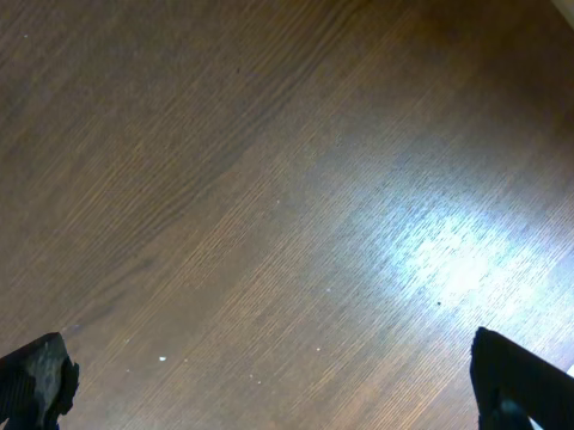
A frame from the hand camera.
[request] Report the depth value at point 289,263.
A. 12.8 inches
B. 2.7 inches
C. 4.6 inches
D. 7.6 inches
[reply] A. 12.8 inches
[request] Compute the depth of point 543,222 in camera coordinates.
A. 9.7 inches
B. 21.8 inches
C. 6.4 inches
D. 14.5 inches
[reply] D. 14.5 inches
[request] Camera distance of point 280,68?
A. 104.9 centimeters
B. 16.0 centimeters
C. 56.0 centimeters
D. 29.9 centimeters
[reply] D. 29.9 centimeters
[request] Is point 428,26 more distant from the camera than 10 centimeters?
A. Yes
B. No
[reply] A. Yes
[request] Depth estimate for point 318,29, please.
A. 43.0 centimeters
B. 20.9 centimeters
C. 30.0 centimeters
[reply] C. 30.0 centimeters
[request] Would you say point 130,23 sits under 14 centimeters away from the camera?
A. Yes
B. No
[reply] B. No
